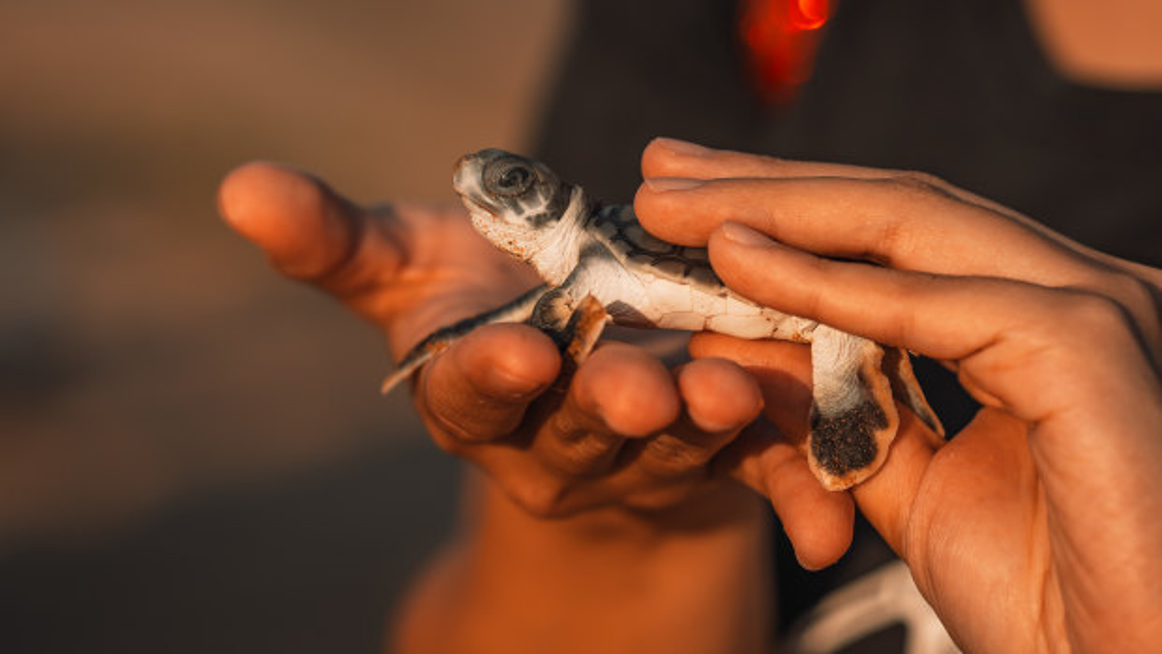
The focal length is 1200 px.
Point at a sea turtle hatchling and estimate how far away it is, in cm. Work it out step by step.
Location: (666, 300)
Endpoints: (456, 188), (939, 431)
Size in pixels = √((939 - 456)² + (431 - 188)²) = 541 px
Actual size ≈ 9.5 cm
Depth = focal length · actual size / size in pixels = 1200 · 9.5 / 541 = 21.1 cm
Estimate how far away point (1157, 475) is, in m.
0.154
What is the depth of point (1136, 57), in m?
0.275
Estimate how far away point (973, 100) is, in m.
0.294
